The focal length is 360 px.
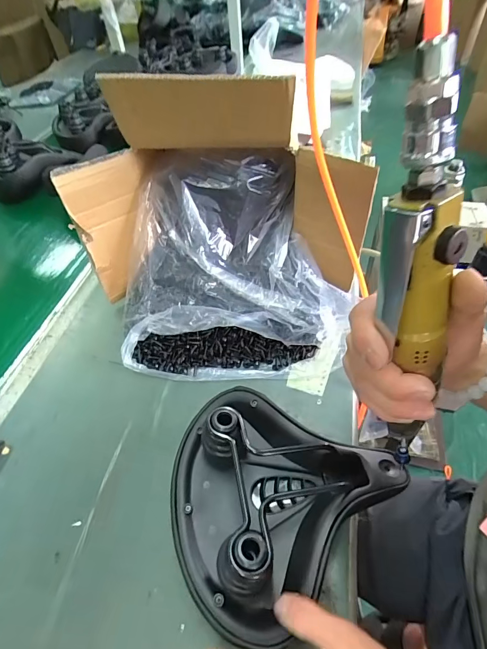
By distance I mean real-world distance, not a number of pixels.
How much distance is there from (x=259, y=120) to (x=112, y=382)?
1.385ft

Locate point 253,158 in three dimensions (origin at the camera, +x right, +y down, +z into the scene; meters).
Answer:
(0.014, -0.245, 0.530)

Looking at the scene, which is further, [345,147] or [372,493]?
[345,147]

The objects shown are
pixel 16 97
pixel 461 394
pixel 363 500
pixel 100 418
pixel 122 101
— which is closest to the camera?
pixel 461 394

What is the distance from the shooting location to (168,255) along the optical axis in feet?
1.967

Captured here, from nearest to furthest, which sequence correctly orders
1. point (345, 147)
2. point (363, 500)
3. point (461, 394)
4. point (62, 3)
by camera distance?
1. point (461, 394)
2. point (363, 500)
3. point (345, 147)
4. point (62, 3)

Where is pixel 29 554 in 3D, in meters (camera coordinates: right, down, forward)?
(-0.242, 0.260, 0.407)

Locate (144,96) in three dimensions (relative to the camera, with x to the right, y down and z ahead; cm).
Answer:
(-11.6, -26.8, 42.4)

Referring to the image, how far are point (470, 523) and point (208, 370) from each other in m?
0.390

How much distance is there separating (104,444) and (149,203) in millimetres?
366

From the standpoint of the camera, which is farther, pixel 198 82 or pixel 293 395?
pixel 293 395

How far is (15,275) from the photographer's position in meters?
1.136

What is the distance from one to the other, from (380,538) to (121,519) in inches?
13.56

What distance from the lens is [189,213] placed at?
0.537 meters

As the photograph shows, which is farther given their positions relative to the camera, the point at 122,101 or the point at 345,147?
the point at 345,147

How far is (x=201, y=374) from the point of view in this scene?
21.76 inches

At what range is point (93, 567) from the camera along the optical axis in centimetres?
40.1

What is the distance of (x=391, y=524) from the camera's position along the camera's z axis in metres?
0.500

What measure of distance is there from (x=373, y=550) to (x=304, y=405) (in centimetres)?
21.8

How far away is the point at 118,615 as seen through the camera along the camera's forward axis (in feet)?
1.215

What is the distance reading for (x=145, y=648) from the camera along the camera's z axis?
352mm

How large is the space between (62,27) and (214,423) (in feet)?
8.433

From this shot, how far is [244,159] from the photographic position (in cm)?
52.8
